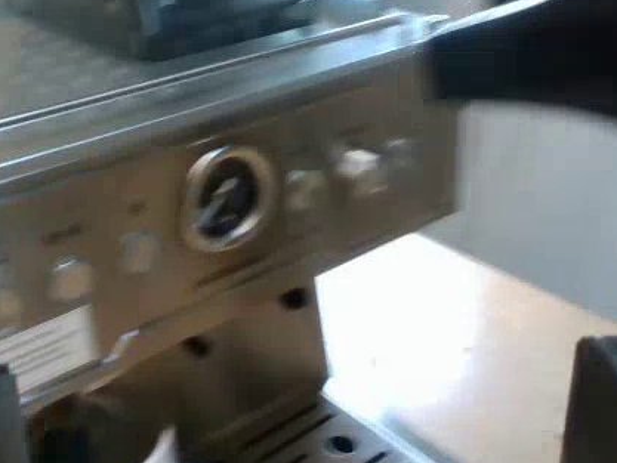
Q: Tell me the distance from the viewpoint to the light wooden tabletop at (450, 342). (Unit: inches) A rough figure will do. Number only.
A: 30
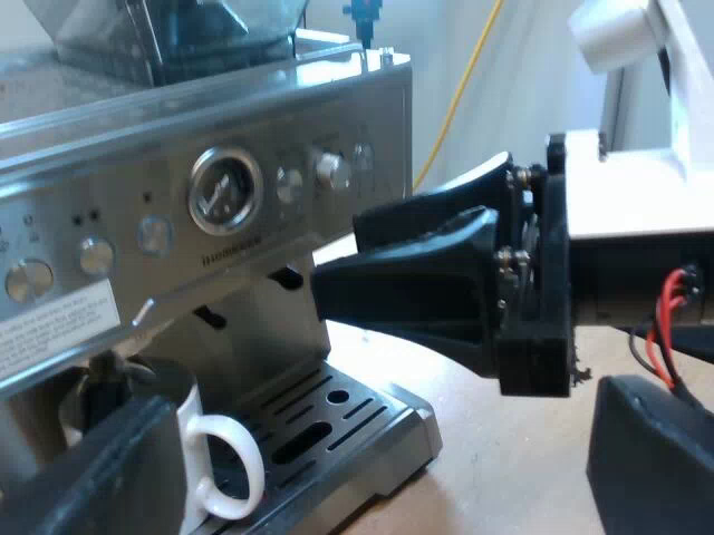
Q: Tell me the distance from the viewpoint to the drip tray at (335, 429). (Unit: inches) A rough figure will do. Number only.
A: 20
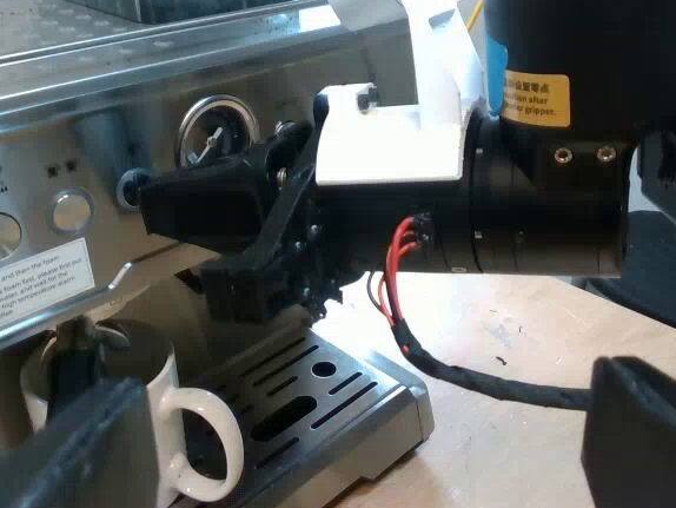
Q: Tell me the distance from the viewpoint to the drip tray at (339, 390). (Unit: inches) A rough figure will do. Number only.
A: 20
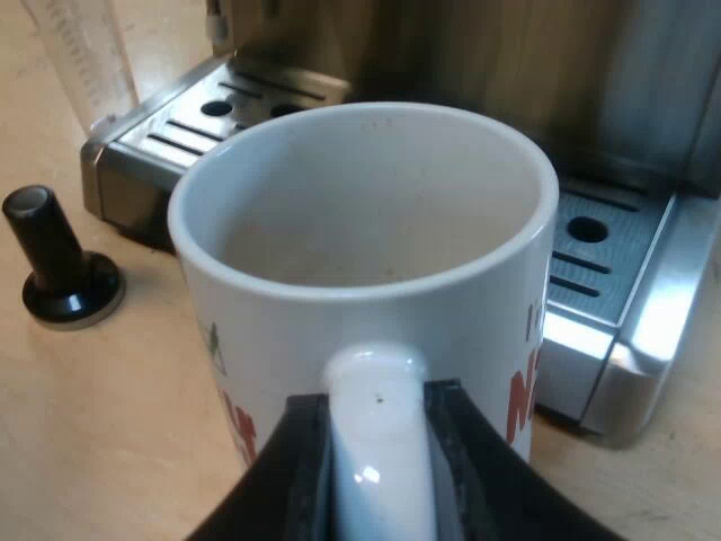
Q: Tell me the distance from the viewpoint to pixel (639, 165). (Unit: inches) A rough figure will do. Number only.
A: 14
